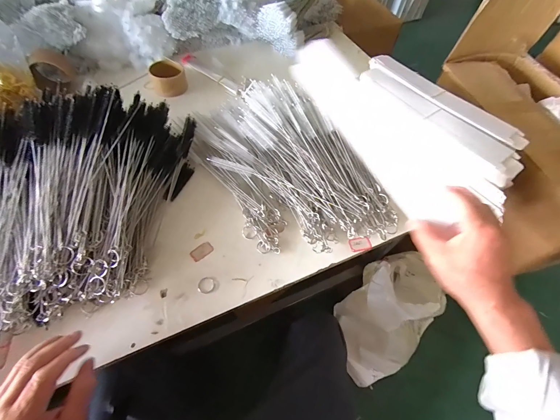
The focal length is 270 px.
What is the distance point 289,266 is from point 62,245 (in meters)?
0.324

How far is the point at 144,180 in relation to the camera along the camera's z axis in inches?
17.40

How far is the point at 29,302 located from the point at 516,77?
4.011ft

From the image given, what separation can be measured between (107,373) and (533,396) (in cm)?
60.6

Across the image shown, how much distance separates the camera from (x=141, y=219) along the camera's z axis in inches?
16.96

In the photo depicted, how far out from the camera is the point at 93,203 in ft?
1.311

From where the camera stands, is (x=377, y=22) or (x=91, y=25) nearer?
(x=91, y=25)

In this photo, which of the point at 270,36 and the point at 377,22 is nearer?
the point at 270,36

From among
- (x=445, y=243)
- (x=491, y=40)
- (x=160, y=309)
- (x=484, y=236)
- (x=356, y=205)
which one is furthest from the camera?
(x=491, y=40)

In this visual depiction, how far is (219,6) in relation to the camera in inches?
25.85

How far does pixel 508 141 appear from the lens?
503 millimetres

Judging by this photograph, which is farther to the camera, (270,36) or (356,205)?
(270,36)

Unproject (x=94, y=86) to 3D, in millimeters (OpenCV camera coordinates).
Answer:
(-316, -210, 451)

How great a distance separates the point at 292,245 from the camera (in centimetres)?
44.9

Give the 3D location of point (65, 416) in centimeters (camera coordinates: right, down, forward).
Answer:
(-22.9, 22.0, 28.3)

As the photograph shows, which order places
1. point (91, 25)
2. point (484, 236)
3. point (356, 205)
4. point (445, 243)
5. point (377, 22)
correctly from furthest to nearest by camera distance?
point (377, 22), point (91, 25), point (356, 205), point (445, 243), point (484, 236)

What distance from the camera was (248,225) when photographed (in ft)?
1.508

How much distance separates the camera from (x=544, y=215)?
1.750 feet

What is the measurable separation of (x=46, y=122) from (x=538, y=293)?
5.715 feet

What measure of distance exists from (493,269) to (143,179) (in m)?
0.495

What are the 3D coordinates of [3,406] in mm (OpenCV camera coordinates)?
(-262, 186, 251)

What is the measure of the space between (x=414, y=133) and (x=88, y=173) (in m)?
0.581

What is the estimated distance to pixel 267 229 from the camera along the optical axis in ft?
1.504
